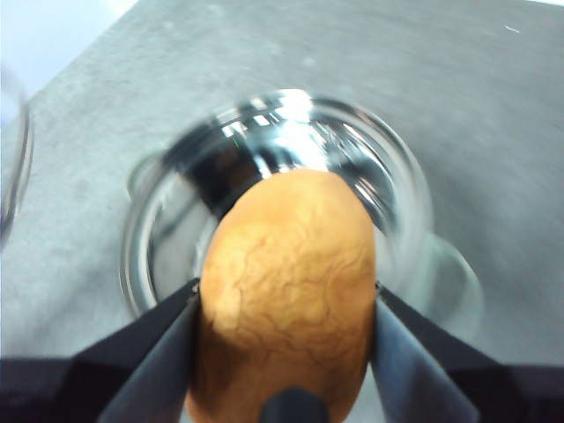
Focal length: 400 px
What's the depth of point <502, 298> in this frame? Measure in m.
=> roughly 0.351 m
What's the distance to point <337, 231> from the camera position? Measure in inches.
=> roughly 4.1 in
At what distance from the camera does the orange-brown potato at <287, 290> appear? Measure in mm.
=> roughly 95 mm
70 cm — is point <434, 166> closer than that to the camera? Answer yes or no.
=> yes
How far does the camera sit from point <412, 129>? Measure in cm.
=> roughly 46.1 cm
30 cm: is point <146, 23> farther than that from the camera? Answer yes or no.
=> yes
